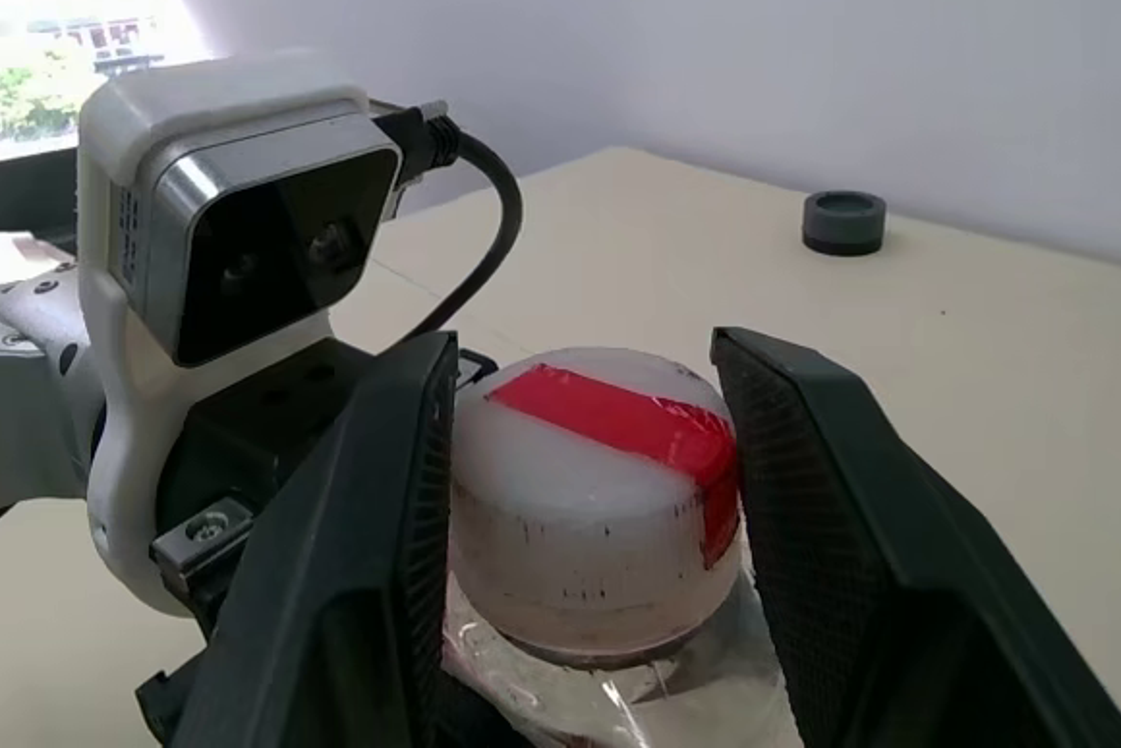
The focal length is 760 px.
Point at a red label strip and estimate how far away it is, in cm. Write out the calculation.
Pixel: (671, 433)
Endpoints: (555, 368), (737, 511)
Apparent size = sqrt((737 - 555)^2 + (511 - 368)^2) = 231 px
True size ≈ 2.9 cm
Distance = focal length * true size / apparent size = 760 * 2.9 / 231 = 9.5 cm
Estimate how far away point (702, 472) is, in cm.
8.3
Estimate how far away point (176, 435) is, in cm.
15.6
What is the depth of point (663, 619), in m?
0.086
